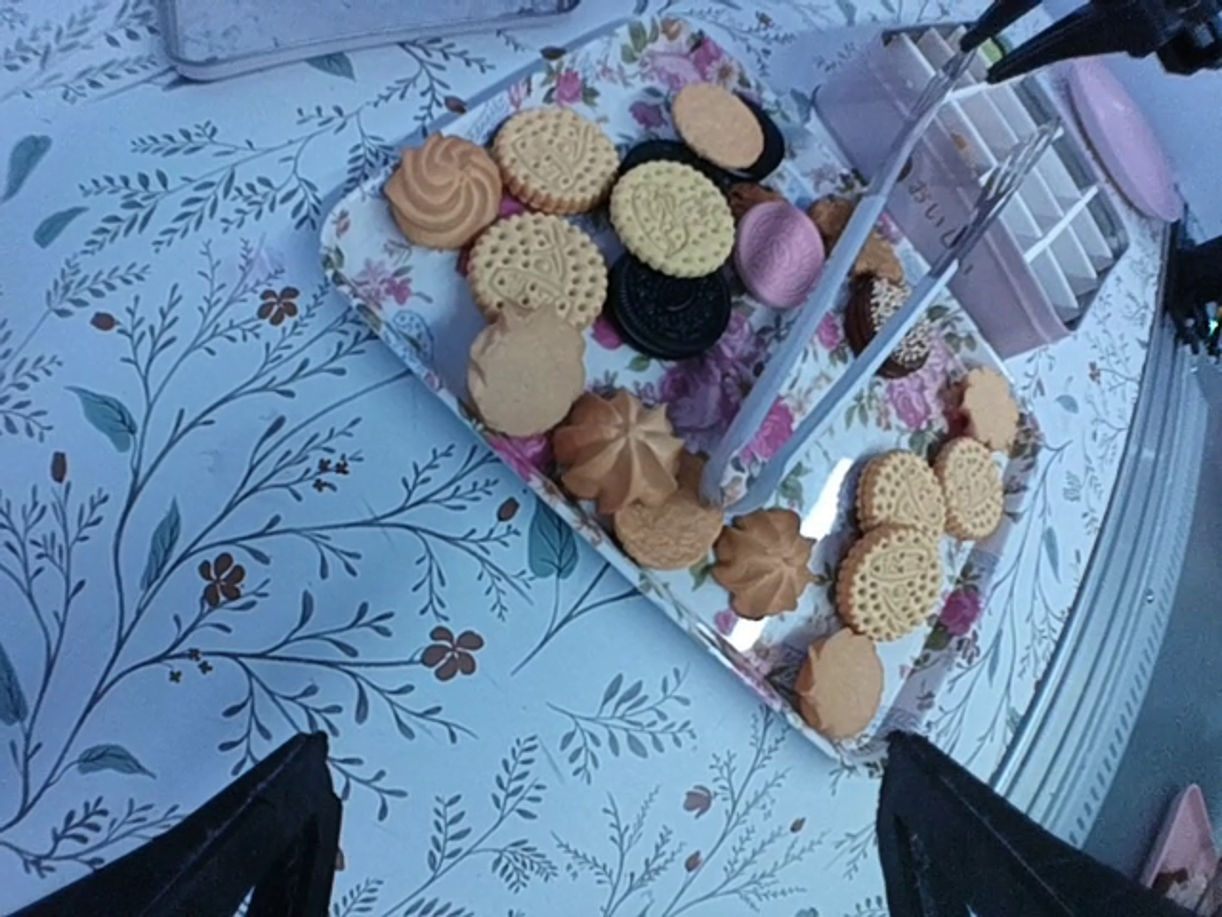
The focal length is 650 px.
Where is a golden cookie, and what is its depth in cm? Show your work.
Position in the image: (673, 218)
Opposite edges: (619, 179), (728, 257)
Apparent size = √((728 − 619)² + (257 − 179)²) = 134 px
True size ≈ 4.8 cm
Depth = focal length × true size ÷ apparent size = 650 × 4.8 ÷ 134 = 23.3 cm
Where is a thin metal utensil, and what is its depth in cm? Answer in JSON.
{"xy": [753, 411], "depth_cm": 20.5}
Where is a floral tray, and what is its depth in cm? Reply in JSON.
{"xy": [621, 75], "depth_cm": 25.6}
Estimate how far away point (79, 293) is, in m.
0.167
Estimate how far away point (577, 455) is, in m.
0.202
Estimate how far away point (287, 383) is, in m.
0.190
